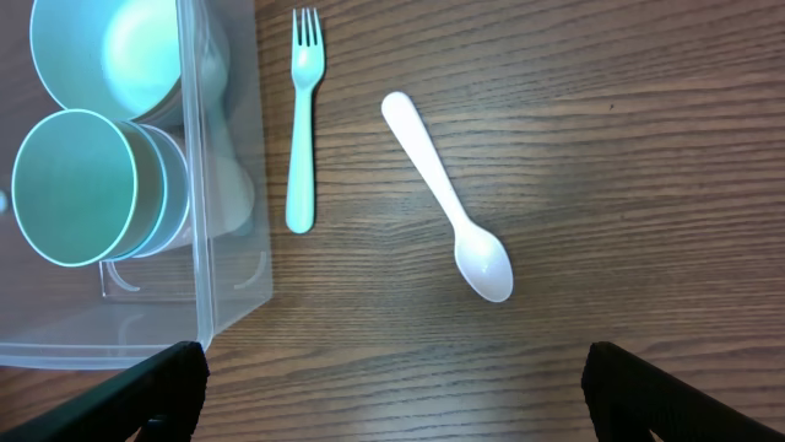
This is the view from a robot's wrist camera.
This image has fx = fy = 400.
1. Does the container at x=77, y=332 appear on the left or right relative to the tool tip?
Left, no doubt.
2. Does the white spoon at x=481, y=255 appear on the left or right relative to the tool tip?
Right, no doubt.
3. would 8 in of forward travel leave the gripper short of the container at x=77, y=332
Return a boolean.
False
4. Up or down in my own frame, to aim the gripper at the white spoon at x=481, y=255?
The gripper should go down.
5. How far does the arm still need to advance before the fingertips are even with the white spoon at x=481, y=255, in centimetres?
16.1 cm more.
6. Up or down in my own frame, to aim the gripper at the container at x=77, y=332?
It's down.
